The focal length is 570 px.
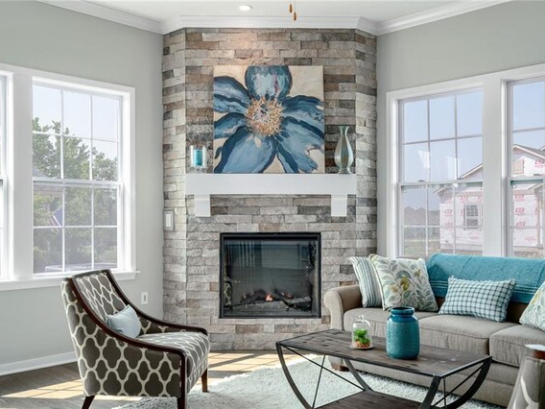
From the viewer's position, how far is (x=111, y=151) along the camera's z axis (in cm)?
526

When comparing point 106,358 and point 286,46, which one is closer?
point 106,358

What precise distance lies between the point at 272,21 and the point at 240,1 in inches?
19.1

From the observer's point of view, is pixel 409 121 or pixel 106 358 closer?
pixel 106 358

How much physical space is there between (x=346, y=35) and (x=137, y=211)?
8.38 ft

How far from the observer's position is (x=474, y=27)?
191 inches

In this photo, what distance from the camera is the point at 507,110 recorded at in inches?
185

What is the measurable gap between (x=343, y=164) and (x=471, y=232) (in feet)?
4.15

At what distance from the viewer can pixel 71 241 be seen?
16.2ft

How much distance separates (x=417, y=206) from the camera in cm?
532

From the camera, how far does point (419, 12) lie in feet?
16.7

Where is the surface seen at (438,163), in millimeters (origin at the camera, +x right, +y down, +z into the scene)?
(1529, -374, 5193)

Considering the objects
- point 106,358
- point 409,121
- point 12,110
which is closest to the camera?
point 106,358

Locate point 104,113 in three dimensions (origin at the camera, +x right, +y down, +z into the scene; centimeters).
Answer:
(-154, -83, 521)

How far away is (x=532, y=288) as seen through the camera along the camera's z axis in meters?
3.87

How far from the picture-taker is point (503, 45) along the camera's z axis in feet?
15.3

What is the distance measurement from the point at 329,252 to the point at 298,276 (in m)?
0.39

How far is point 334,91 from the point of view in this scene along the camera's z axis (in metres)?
5.29

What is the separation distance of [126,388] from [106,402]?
556mm

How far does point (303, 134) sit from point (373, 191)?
90 centimetres

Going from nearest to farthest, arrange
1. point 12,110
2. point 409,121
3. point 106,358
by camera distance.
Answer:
point 106,358
point 12,110
point 409,121

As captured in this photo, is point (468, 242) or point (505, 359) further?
point (468, 242)

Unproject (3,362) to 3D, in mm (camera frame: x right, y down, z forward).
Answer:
(-2065, 1211, 4380)
